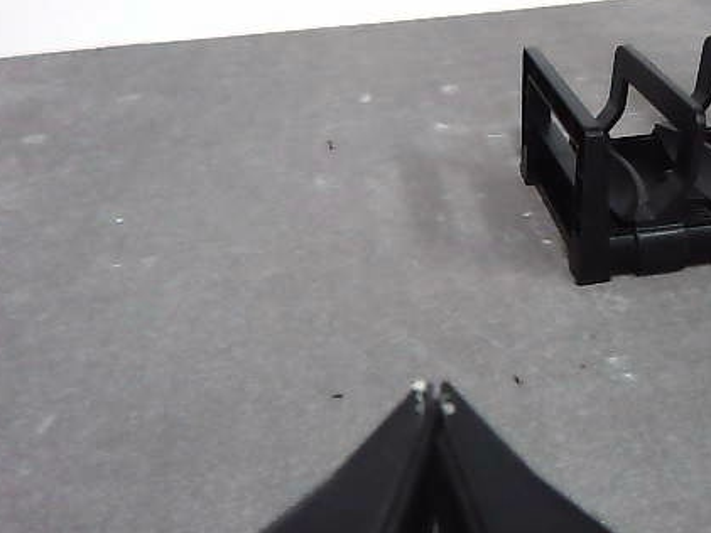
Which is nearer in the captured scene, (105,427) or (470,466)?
(470,466)

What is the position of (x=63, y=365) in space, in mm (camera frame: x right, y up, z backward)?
(-125, -43, -349)

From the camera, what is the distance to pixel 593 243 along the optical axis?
1.140ft

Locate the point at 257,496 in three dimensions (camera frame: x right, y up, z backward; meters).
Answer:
(-0.034, -0.080, -0.274)

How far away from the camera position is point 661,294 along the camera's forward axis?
34.3cm

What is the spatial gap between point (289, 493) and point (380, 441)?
0.177 metres

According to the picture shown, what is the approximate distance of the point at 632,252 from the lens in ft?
1.155

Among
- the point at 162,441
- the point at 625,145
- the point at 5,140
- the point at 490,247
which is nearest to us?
the point at 162,441

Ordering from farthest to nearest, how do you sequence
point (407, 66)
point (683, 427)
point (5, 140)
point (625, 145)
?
point (407, 66), point (5, 140), point (625, 145), point (683, 427)

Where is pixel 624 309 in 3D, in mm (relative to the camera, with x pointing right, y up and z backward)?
(121, -20, -336)

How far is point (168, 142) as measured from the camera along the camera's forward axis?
1.797ft

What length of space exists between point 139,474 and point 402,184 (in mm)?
237

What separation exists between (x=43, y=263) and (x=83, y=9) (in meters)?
0.412

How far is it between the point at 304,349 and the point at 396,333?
0.041 metres

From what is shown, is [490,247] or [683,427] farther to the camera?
[490,247]

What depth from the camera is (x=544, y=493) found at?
3.55 inches

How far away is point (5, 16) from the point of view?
2.453 ft

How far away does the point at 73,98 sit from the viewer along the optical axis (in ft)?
2.106

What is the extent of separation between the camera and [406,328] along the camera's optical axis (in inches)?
13.54

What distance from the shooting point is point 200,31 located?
76.3cm

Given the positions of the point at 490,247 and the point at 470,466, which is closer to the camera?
the point at 470,466

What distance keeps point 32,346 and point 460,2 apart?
0.556 metres

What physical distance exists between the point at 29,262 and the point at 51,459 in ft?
0.515
